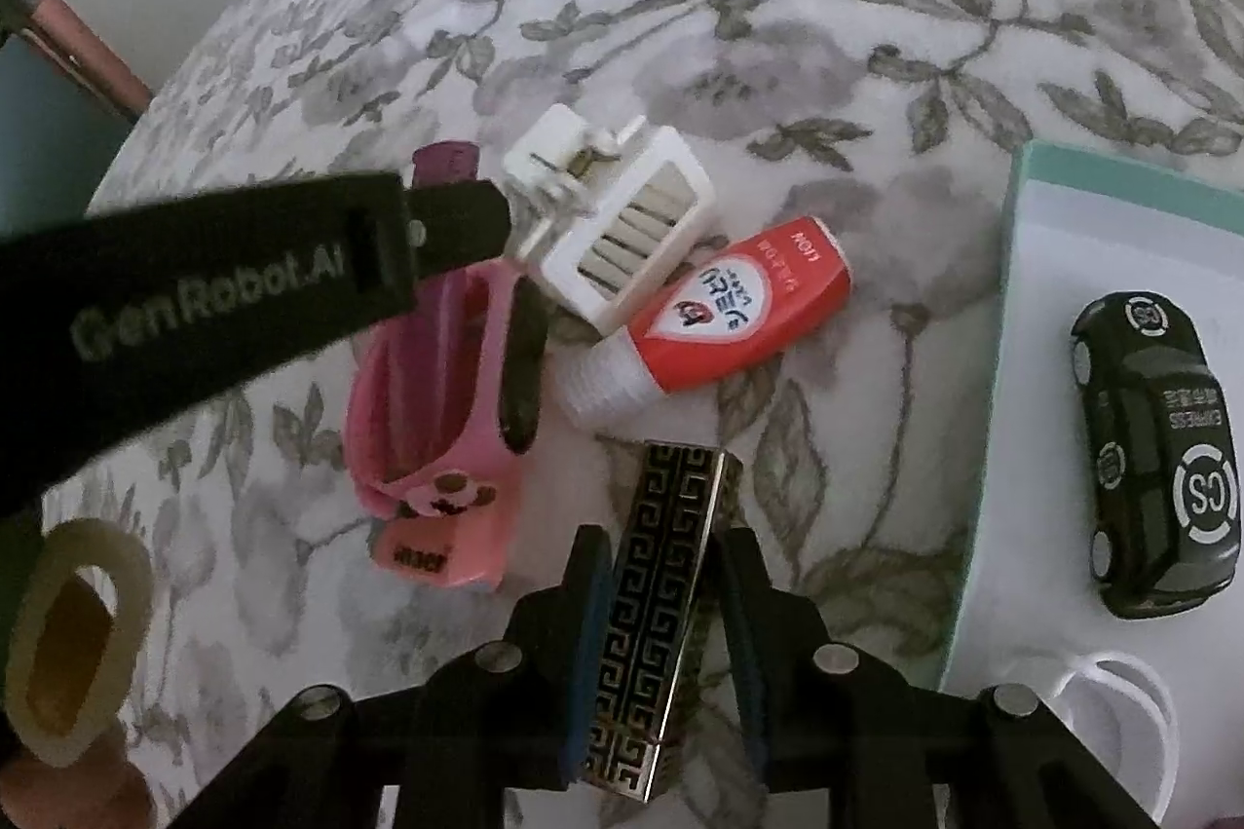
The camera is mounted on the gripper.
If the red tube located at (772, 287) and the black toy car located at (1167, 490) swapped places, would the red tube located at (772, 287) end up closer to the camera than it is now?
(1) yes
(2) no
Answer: 1
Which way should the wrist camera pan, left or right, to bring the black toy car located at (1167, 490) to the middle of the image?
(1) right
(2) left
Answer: 1
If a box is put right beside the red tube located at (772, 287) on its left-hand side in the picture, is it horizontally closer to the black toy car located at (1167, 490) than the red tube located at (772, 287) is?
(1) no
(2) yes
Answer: 1
